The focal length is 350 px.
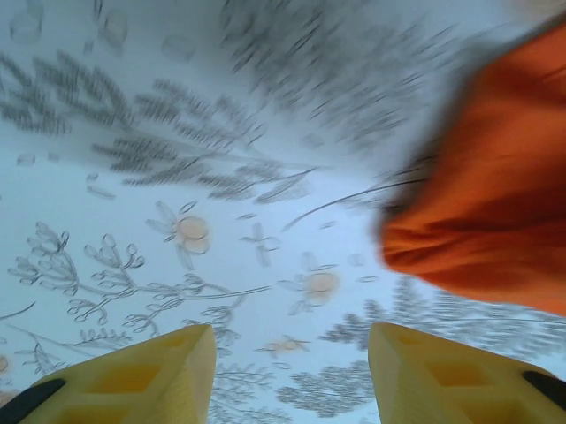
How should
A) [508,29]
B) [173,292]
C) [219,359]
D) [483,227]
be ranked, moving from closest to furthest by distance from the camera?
1. [508,29]
2. [483,227]
3. [173,292]
4. [219,359]

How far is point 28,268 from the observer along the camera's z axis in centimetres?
13.5

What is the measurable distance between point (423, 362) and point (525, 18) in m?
0.096

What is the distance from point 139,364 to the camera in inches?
2.78

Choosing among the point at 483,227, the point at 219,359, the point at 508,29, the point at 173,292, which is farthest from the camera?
the point at 219,359

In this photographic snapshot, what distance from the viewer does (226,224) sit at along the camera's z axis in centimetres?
12.7

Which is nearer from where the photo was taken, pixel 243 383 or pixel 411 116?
pixel 411 116

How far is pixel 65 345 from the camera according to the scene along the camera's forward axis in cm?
16.1

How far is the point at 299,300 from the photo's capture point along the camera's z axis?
151mm

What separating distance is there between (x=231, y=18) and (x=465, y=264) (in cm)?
11.8

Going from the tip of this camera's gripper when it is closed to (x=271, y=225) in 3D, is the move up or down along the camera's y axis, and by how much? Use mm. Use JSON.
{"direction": "up", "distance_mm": 29}

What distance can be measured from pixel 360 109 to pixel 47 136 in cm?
9.8

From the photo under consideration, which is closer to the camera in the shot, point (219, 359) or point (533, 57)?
point (533, 57)

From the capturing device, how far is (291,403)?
197mm

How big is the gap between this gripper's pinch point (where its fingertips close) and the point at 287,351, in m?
0.084

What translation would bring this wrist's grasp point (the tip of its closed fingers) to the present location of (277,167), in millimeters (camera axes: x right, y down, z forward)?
(-5, -49, 22)

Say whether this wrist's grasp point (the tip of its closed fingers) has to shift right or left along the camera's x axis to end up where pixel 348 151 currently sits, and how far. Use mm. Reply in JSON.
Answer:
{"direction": "right", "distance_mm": 19}

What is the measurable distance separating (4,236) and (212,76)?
10.0 centimetres

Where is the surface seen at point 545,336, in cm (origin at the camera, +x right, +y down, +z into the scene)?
(13.1, 6.2, 17.2)

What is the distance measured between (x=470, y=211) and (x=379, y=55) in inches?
2.47

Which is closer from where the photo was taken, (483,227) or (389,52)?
(389,52)

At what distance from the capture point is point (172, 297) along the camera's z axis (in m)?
0.147

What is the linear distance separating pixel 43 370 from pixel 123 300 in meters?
0.070

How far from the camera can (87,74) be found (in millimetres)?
97

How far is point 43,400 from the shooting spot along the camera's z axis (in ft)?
0.189

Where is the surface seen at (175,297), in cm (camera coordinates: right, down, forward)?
(-4.7, 3.6, 14.7)

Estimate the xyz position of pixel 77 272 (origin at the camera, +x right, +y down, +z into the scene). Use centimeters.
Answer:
(-8.4, 2.4, 13.7)
